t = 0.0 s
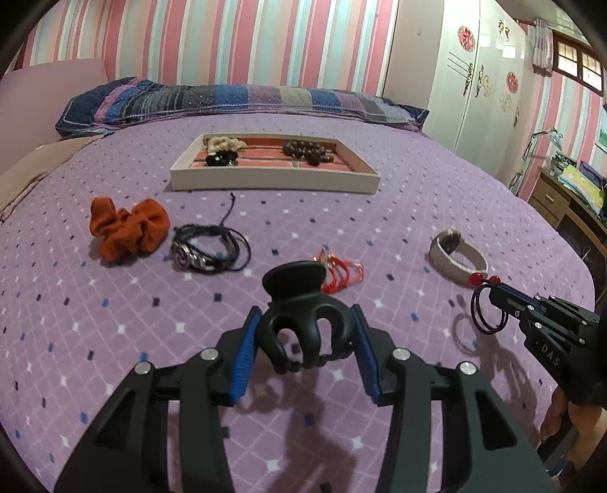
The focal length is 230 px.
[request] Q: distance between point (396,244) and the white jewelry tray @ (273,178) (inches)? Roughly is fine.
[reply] 8
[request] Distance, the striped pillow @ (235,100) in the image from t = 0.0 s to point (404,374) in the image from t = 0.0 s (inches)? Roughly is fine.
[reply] 47
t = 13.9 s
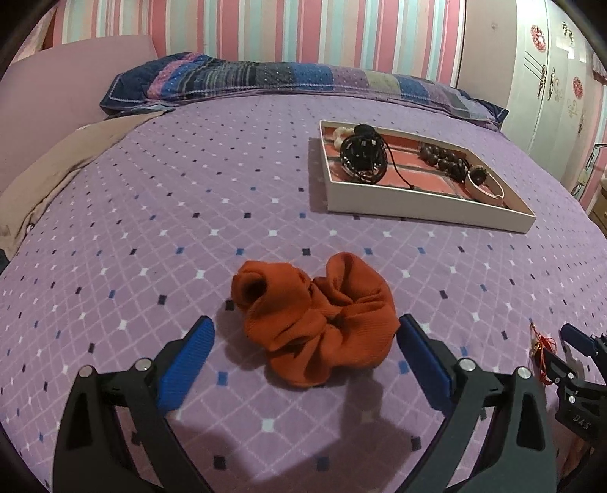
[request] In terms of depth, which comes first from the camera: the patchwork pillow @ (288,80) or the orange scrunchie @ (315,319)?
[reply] orange scrunchie
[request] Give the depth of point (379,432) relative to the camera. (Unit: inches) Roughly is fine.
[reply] 4
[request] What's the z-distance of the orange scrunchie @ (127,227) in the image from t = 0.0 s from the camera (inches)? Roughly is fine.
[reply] 7
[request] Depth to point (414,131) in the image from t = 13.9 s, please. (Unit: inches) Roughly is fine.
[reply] 20
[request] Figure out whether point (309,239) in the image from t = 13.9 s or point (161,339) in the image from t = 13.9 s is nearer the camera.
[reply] point (161,339) in the image from t = 13.9 s
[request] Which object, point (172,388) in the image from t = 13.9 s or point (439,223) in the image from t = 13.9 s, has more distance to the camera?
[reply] point (439,223) in the image from t = 13.9 s
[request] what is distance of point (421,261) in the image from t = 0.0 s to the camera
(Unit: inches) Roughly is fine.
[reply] 10
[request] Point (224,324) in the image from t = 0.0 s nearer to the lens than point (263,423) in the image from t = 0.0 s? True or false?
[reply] false
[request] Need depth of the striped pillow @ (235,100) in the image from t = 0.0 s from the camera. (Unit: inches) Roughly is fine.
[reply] 36
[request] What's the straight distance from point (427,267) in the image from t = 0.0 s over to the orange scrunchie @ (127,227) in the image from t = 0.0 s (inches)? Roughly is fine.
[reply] 12
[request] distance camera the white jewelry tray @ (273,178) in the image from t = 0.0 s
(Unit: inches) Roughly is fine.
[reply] 13
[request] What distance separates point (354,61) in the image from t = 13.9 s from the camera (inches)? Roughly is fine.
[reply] 47
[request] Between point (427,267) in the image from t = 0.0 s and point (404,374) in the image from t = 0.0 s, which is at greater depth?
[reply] point (427,267) in the image from t = 0.0 s
